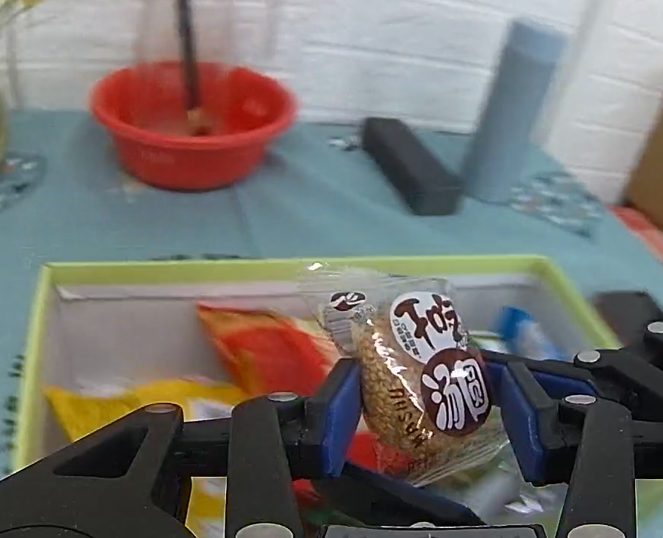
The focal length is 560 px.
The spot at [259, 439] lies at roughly 0.09 metres from the camera.
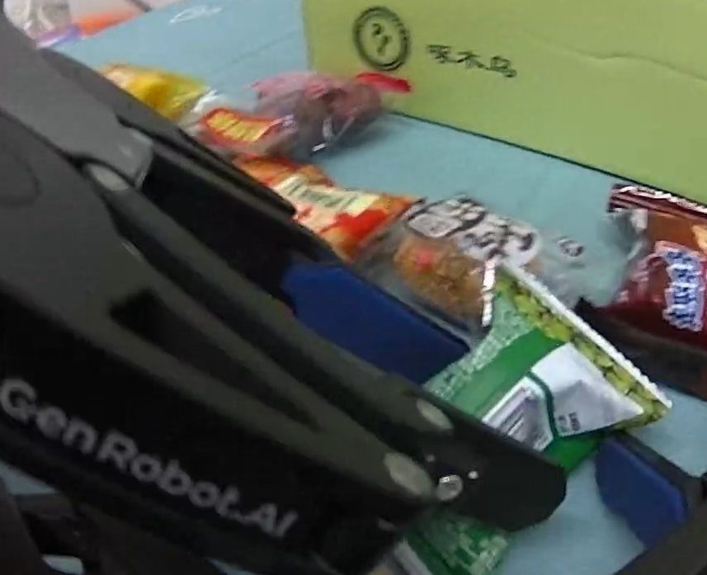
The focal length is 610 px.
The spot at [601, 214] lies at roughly 0.24 metres from the camera.
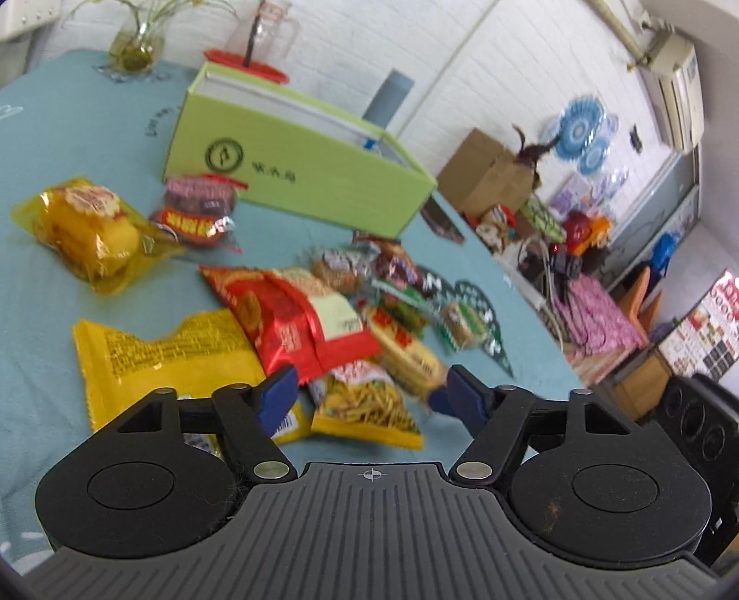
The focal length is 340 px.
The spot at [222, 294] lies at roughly 0.20 metres from the camera.
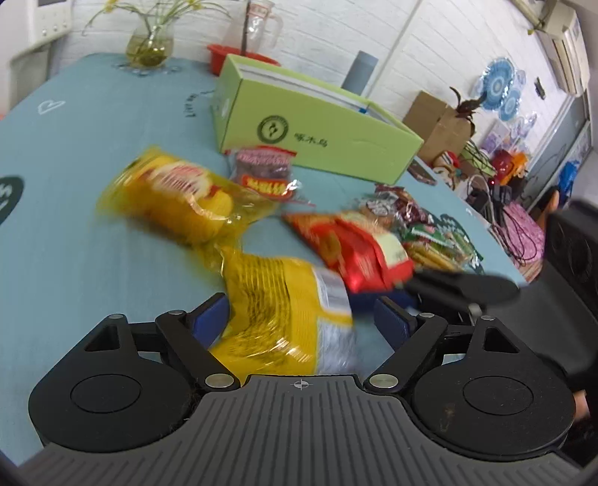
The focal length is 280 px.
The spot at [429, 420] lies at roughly 0.04 metres from the camera.
